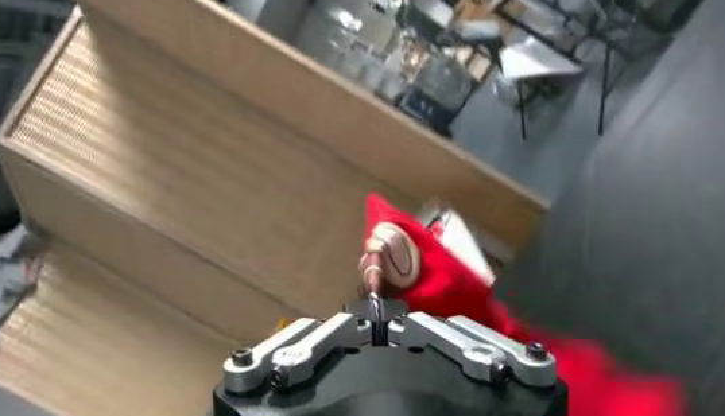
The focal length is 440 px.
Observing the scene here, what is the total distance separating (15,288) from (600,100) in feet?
9.641

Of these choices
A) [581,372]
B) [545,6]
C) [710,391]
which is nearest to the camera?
[710,391]

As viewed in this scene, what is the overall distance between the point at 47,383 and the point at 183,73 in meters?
1.344

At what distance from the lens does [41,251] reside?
1.788 meters

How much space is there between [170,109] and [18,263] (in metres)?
1.043

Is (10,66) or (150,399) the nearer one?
(150,399)

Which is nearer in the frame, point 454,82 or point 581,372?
point 581,372

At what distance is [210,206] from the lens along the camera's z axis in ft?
4.589

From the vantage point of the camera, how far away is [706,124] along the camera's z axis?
1.359 ft

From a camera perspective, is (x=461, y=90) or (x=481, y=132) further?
(x=461, y=90)

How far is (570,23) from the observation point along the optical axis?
6.823ft

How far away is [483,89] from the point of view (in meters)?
5.424

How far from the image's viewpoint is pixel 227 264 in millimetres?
1423

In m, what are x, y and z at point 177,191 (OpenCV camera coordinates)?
(-0.586, -0.051, 1.391)

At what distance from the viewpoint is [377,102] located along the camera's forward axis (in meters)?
0.965

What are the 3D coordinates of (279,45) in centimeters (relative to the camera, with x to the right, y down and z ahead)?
(-17.4, -34.1, 92.0)

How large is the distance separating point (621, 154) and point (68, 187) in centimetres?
148.7

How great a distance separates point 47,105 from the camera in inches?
52.70

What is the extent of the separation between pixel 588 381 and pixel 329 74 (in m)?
0.753

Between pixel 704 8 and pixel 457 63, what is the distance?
5.438 meters

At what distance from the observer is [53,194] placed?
1467 millimetres

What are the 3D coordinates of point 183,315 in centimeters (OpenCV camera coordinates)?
(-74.5, 44.9, 184.2)

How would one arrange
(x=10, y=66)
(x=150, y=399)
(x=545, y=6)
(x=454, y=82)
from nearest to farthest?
(x=150, y=399), (x=545, y=6), (x=10, y=66), (x=454, y=82)
